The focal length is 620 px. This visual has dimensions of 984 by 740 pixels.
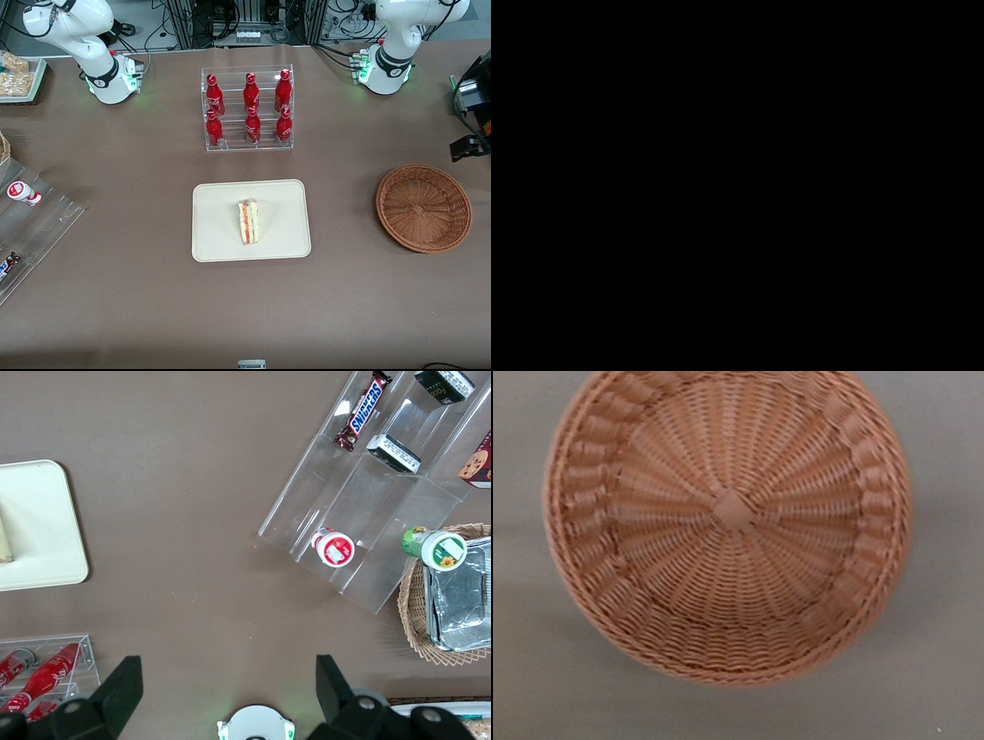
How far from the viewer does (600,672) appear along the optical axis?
1.992 ft

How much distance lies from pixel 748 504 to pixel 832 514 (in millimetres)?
73

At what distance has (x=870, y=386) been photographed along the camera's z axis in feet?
1.666

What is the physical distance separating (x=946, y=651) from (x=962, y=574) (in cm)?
7.7

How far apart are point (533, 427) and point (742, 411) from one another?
0.184 meters

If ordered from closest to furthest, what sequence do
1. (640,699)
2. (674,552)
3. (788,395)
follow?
1. (788,395)
2. (674,552)
3. (640,699)

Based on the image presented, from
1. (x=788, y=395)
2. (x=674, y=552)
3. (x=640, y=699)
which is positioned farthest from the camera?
(x=640, y=699)

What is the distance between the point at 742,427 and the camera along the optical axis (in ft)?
1.696

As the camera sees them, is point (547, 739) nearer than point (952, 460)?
No

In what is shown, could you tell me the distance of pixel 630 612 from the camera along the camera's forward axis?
1.794 ft

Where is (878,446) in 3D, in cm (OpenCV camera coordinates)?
(10.8, -8.4, 47.2)

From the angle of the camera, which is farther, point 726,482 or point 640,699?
point 640,699

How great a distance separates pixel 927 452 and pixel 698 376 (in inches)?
7.88

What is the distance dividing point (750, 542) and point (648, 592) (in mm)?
104

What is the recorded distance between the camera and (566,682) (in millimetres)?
614

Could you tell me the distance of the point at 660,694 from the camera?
60.6 centimetres

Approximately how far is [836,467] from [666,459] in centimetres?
14.4

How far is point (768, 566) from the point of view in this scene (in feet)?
1.784

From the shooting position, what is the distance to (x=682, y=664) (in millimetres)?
534

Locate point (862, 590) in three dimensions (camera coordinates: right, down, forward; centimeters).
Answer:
(10.3, 2.9, 50.8)

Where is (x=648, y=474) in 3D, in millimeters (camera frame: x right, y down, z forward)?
(-77, -68, 535)

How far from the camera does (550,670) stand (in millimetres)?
612

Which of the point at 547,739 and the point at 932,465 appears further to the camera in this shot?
the point at 547,739
